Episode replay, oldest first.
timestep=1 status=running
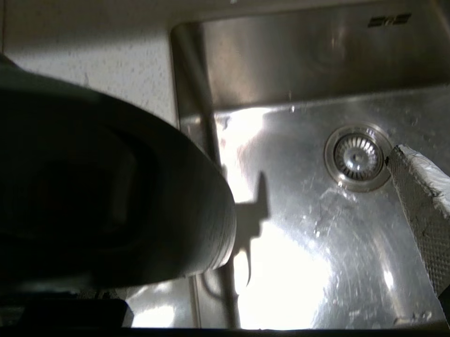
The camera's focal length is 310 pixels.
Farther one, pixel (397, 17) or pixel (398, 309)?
Pixel (398, 309)

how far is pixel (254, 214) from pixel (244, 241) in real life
Roughly 4.5 cm

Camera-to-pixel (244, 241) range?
Roughly 47.6 cm

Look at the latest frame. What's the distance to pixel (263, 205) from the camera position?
Roughly 48.8 cm

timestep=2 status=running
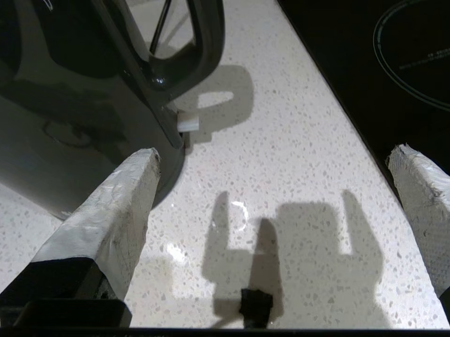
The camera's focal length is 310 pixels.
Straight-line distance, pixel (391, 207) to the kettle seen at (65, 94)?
Roughly 25.7 cm

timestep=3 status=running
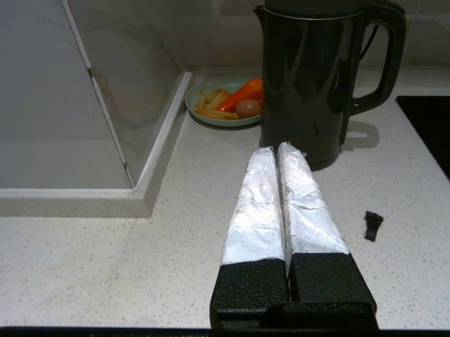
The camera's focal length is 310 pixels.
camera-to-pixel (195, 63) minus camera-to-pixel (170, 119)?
Roughly 15.2 cm

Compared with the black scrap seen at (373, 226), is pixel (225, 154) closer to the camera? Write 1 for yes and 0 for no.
0

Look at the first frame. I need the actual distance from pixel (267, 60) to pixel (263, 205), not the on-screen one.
Roughly 22.1 cm

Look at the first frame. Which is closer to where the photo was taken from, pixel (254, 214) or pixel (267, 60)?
Pixel (267, 60)

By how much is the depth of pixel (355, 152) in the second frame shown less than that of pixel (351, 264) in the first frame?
16.8 cm

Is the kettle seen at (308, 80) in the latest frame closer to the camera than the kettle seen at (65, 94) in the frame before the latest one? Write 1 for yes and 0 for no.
0

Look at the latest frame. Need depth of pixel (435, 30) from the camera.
Roughly 61.6 cm

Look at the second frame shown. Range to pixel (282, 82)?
Roughly 34.7 cm

